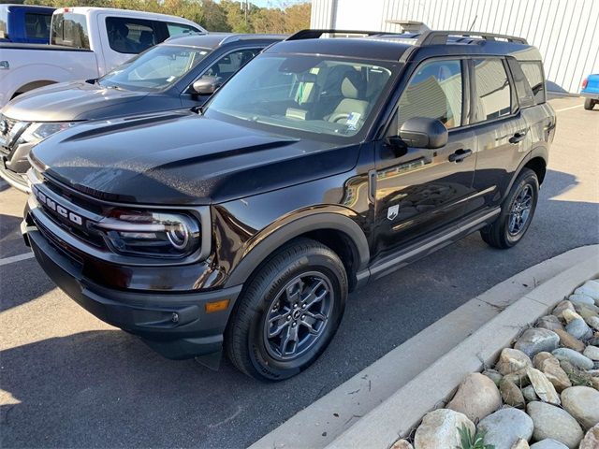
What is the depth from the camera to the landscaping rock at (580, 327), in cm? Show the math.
Opposite edges: (571, 320), (587, 340)
True size parallel to the image plane ~ 17.1 cm
Size in pixels = sqrt((587 - 571)**2 + (340 - 320)**2) = 26 px
Focal length ~ 470 px
Distance from the camera = focal length * true size / size in pixels = 470 * 17.1 / 26 = 309.1 cm
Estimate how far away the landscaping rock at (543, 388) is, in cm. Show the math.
Opposite edges: (531, 367), (554, 404)
True size parallel to the image plane ~ 23.3 cm
Size in pixels = sqrt((554 - 531)**2 + (404 - 367)**2) = 44 px
Distance from the camera = focal length * true size / size in pixels = 470 * 23.3 / 44 = 248.9 cm
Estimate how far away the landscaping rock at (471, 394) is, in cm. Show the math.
Opposite edges: (490, 378), (467, 417)
True size parallel to the image plane ~ 23.4 cm
Size in pixels = sqrt((490 - 467)**2 + (417 - 378)**2) = 45 px
Distance from the camera = focal length * true size / size in pixels = 470 * 23.4 / 45 = 244.4 cm
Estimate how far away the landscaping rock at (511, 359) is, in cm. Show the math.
Opposite edges: (495, 365), (532, 365)
True size parallel to the image plane ~ 21.5 cm
Size in pixels = 532 - 495 = 37 px
Distance from the camera = focal length * true size / size in pixels = 470 * 21.5 / 37 = 273.1 cm
